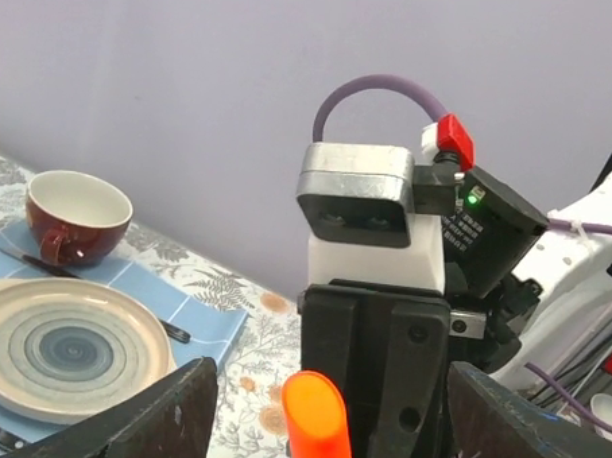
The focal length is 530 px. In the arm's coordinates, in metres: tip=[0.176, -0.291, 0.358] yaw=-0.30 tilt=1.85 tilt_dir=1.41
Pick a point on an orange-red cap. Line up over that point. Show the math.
Orange-red cap: pixel (318, 437)
Going straight down, the gripper lands: below the image
Error right in the image ≈ -0.001 m
Error up in the image ≈ -0.021 m (measured parallel to the ground, though from here the point appears above the landing spot)
Image right, in the arm's axes = (cos(yaw), sin(yaw)) = (cos(-0.30), sin(-0.30)) = (0.955, -0.296)
Image up, in the arm's axes = (-sin(yaw), cos(yaw)) = (0.296, 0.955)
Move = error right * image right + error up * image up = -0.001 * (0.955, -0.296) + (-0.021) * (0.296, 0.955) = (-0.007, -0.020) m
Target = tip + move = (0.176, -0.291) + (-0.007, -0.020) = (0.169, -0.311) m
Length of the move = sqrt((-0.007)^2 + (-0.020)^2) = 0.021 m
Lined up already (within 0.02 m)? 0.021 >= 0.02, so no
